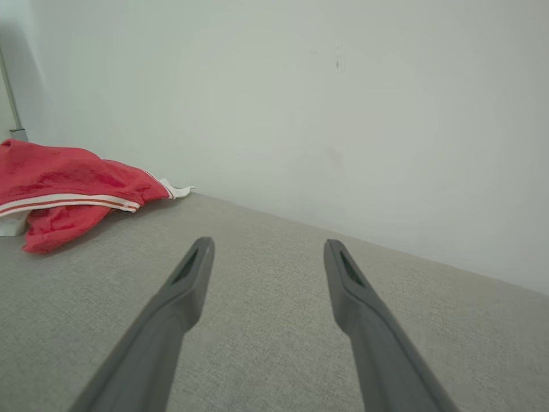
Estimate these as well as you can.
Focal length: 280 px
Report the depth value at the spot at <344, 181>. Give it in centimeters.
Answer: 57.6 centimeters
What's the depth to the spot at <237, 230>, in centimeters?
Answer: 38.7 centimeters
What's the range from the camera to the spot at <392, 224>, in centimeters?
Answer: 55.4 centimeters
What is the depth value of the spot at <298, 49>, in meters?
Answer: 0.548 meters
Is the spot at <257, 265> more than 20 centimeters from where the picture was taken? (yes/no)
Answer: Yes
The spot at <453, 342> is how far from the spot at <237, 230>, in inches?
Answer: 10.7 inches
